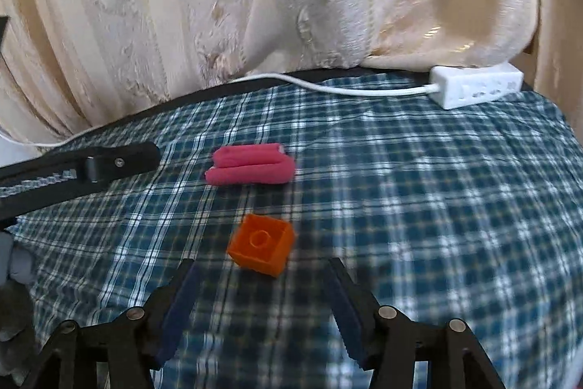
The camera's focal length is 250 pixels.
The true width of the orange block is 1.4 in.
The distance of the plaid cloth located at 461,212 from the orange block located at 260,246 is about 5.9 in.
The plaid cloth appears at a camera distance of 5.7 in.
